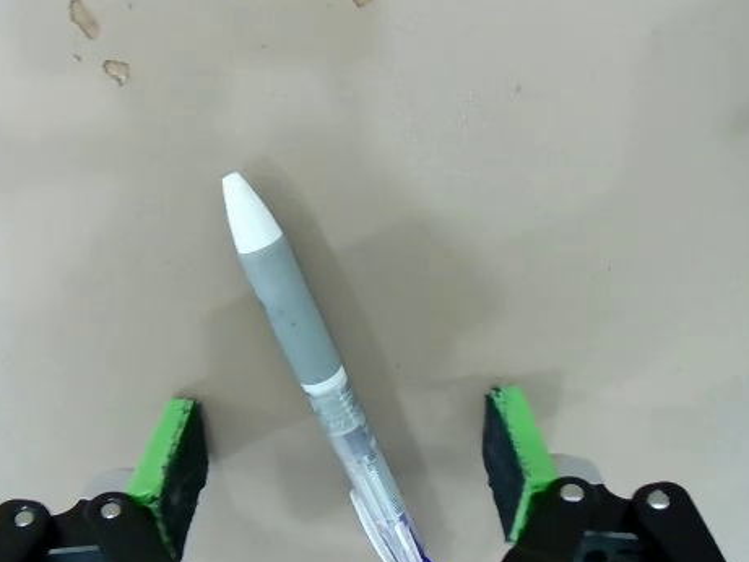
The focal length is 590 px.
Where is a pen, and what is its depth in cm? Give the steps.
Position in the image: (273, 276)
Endpoints: (306, 392), (346, 374)
Size in the image = sqrt((346 - 306)**2 + (392 - 374)**2) = 44 px
Real size ~ 1.0 cm
Distance = focal length * real size / size in the image = 590 * 1.0 / 44 = 13.4 cm
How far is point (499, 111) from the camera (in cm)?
12.3
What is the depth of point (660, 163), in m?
0.128
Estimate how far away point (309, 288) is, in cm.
13.5
